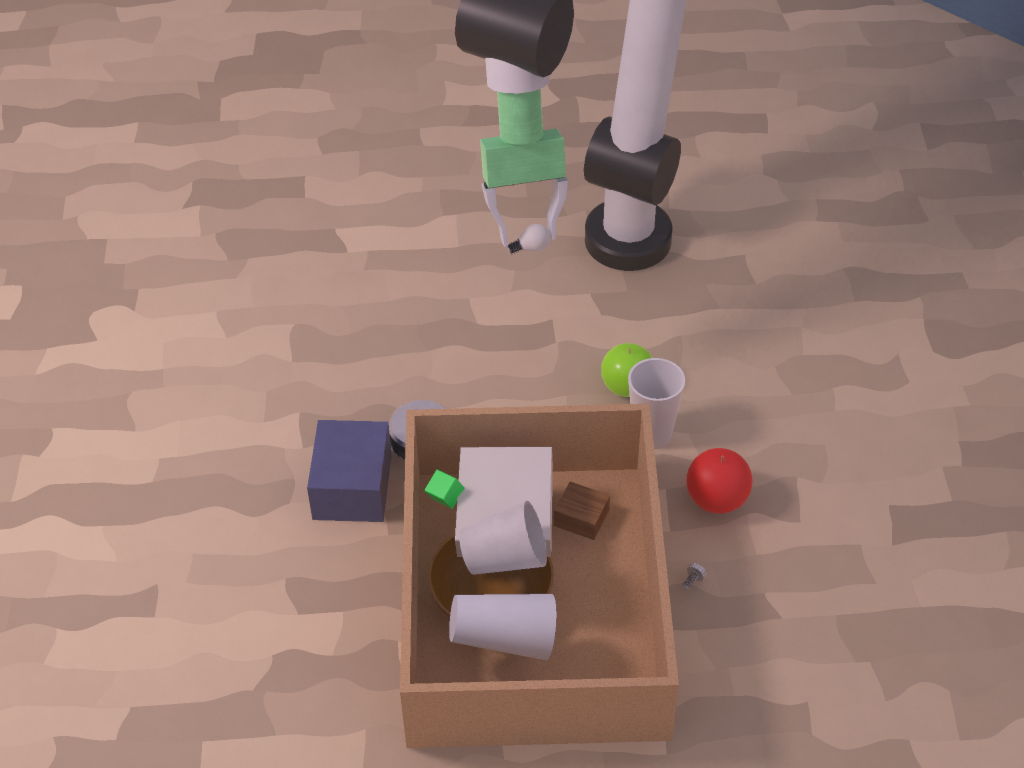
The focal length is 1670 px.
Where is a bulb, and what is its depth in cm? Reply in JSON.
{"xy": [531, 239], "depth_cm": 203.4}
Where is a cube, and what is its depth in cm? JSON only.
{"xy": [444, 489], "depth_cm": 199.0}
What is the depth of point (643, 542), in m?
2.07
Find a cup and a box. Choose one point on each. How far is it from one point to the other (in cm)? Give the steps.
Cup: at (659, 393), depth ~ 216.5 cm
Box: at (504, 485), depth ~ 201.7 cm
Offset across the image ~ 22.8 cm
Depth offset = 216.5 - 201.7 = 14.8 cm
Straight-line distance = sqrt(offset across the image**2 + depth offset**2) = sqrt(22.8**2 + 14.8**2) = 27.2 cm
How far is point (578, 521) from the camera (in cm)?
205.8
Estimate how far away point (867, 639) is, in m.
1.98
